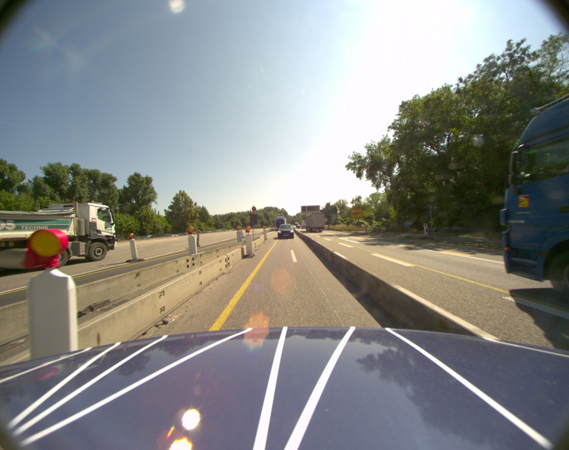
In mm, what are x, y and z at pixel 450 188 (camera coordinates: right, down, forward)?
(16860, -3919, 20407)

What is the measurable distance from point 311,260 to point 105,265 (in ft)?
35.5

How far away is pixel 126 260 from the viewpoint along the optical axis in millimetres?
12264

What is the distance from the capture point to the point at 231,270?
7486 millimetres

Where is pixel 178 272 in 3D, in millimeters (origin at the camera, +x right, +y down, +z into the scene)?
(-3461, 1473, 6468)

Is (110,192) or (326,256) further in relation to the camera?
(110,192)

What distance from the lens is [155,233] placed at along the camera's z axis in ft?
146

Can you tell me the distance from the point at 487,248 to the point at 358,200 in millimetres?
49031

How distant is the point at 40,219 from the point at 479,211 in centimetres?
2946

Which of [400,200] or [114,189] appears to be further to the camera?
[114,189]

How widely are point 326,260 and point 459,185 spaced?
20.6 m

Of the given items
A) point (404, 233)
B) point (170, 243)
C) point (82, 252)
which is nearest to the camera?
point (82, 252)

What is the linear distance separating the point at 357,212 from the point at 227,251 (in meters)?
32.8

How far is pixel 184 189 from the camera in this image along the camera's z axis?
180 feet

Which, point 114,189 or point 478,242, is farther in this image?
point 114,189

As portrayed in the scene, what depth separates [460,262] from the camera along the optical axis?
7992mm

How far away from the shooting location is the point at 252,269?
7644 millimetres

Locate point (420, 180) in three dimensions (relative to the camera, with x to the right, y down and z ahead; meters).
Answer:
(16.95, -5.85, 25.10)

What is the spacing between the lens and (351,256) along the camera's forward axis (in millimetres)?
10231

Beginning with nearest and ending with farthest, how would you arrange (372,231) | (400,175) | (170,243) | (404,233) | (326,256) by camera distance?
(326,256)
(170,243)
(404,233)
(400,175)
(372,231)

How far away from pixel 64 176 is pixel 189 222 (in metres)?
33.2

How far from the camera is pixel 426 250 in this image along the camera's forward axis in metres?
11.5

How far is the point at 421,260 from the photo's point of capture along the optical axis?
28.1 ft
